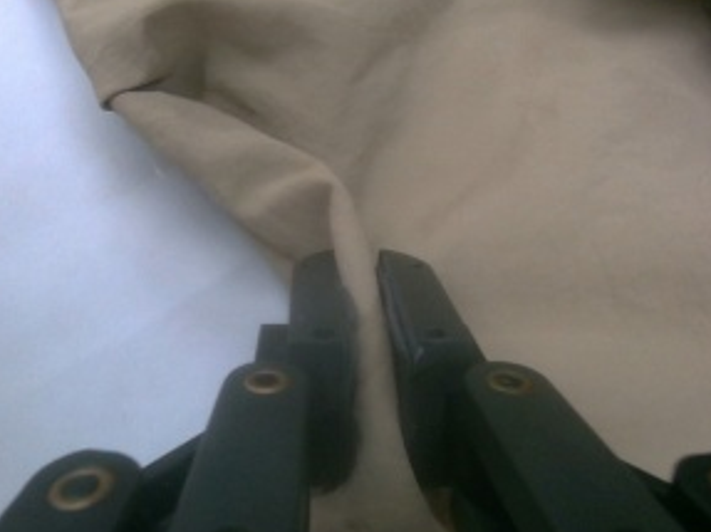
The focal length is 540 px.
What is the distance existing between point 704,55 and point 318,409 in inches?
5.58

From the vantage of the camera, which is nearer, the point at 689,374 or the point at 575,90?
the point at 689,374

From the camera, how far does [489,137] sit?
0.411 feet

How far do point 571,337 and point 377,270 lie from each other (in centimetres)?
3.7

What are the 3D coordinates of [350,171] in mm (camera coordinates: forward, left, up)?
(115, 1, 20)

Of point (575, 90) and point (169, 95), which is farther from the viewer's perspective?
point (575, 90)

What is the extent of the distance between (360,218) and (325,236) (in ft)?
0.039

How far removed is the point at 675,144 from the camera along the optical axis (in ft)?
0.426

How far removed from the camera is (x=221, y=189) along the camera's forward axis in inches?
3.86

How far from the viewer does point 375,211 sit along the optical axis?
11.1 cm

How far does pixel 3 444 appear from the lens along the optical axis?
0.098 meters

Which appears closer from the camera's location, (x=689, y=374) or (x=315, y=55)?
(x=689, y=374)

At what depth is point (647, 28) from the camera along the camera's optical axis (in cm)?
15.3

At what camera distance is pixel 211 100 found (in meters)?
0.121

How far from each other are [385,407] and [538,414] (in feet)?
0.082

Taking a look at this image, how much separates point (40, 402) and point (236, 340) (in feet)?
0.134

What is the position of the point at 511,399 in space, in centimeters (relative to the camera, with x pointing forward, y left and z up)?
(6.8, -1.9, -1.6)

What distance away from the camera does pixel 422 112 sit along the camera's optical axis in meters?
0.128

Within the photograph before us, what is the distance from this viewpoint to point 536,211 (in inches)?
4.41

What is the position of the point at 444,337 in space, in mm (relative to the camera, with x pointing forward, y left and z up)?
(79, -13, -10)

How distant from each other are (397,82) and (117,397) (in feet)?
0.312
